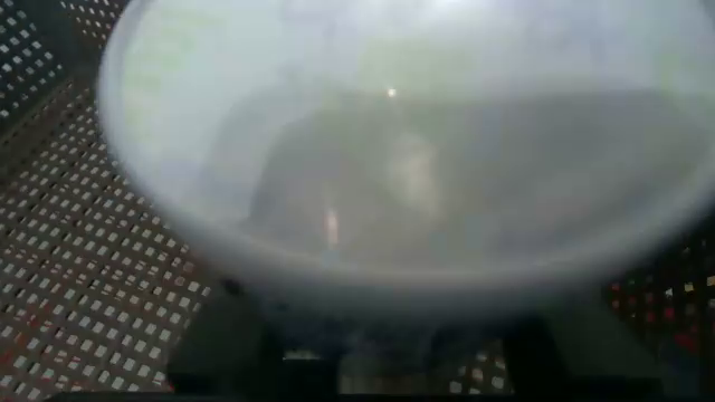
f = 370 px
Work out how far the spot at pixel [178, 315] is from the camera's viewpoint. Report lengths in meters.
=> 0.237
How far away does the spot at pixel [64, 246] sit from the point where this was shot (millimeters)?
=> 259
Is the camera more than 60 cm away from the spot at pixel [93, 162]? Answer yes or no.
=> no
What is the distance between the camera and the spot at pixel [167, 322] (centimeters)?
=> 23.5
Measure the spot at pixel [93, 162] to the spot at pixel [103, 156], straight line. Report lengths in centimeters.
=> 0.8
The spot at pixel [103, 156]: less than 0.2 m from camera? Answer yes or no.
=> no
